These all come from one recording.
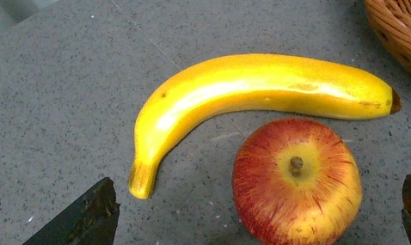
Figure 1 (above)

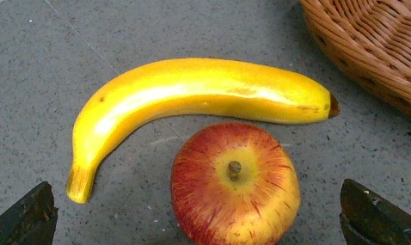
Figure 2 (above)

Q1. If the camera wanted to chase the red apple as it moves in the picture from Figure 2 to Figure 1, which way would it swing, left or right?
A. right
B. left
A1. A

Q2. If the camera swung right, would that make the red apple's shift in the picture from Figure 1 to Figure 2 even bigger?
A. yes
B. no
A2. A

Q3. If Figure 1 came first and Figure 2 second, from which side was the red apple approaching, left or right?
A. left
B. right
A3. B

